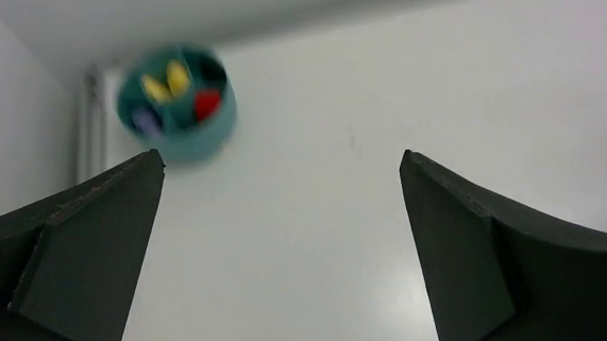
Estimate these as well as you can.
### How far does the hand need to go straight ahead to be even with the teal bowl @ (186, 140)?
219 millimetres

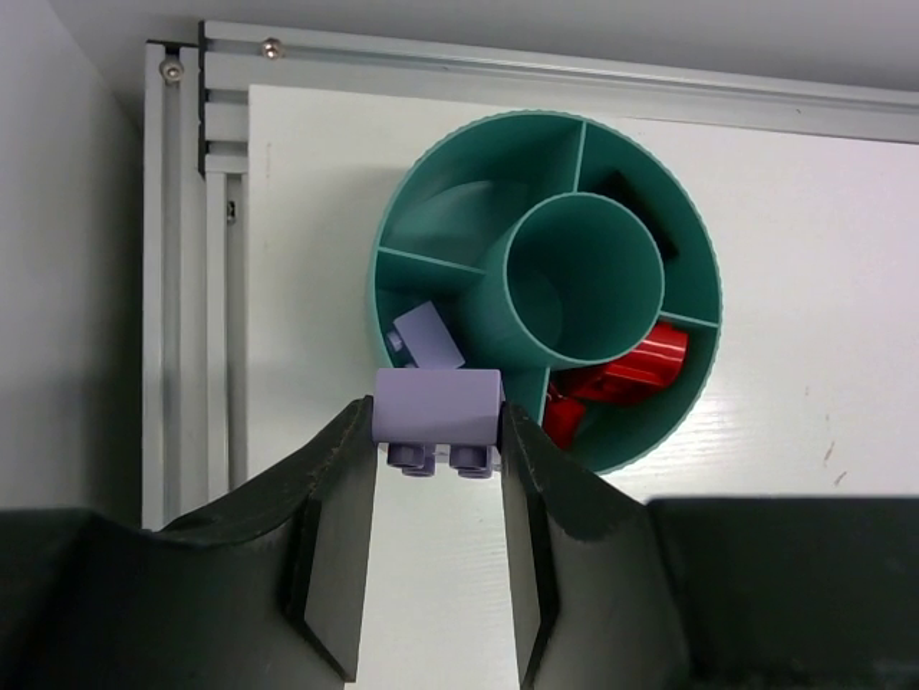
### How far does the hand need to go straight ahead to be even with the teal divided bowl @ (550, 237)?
112 millimetres

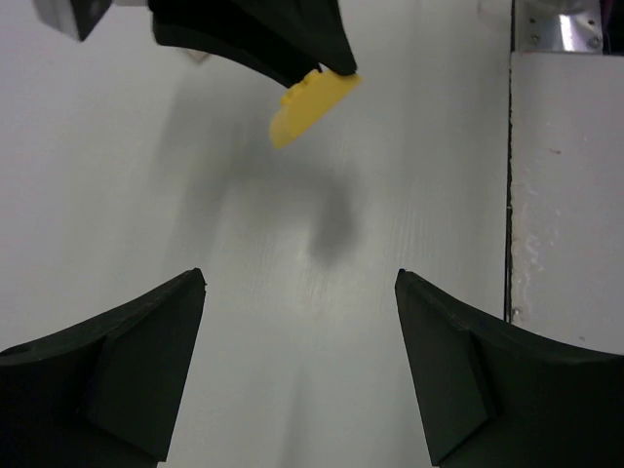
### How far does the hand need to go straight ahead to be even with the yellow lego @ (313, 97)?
125 millimetres

